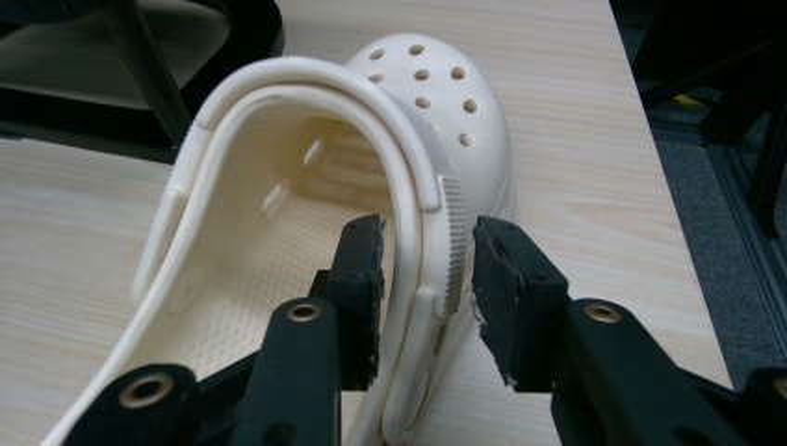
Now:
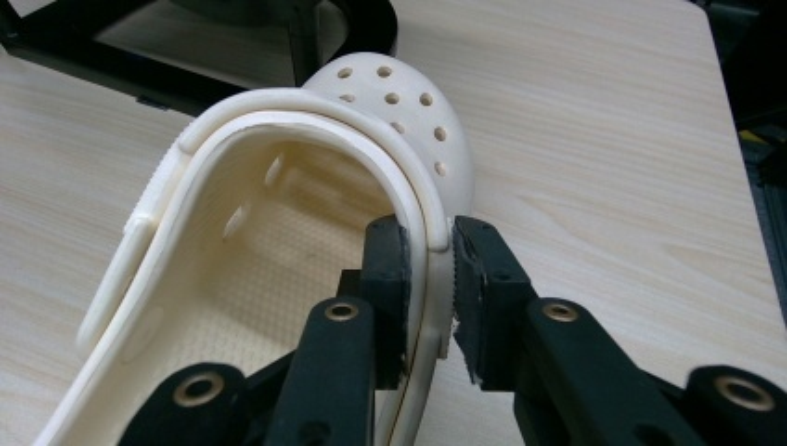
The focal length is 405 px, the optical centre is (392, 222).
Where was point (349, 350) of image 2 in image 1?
on the gripper
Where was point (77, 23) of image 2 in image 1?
out of view
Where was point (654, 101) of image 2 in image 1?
[553, 63]
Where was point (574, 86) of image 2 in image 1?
[471, 59]
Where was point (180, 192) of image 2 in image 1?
moved
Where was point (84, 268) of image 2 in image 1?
out of view
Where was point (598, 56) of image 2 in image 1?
[495, 28]
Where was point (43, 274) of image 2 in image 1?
out of view
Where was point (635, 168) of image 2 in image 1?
[536, 131]
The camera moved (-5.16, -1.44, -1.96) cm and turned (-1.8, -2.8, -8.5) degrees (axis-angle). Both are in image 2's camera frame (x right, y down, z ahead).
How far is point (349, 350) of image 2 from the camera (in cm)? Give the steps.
Same point in image 1: it moves with the camera, so can't triangulate
Estimated depth ≈ 6.1 cm
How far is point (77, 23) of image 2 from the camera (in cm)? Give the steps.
Same point in image 1: out of view, so can't triangulate
Estimated depth ≈ 31.5 cm
